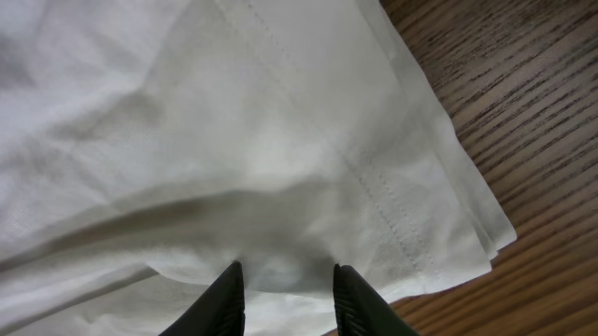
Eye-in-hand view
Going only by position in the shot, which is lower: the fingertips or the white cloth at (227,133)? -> the fingertips
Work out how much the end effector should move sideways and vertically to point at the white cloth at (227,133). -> left 23 millimeters, up 39 millimeters
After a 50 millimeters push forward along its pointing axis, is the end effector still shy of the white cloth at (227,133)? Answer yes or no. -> no
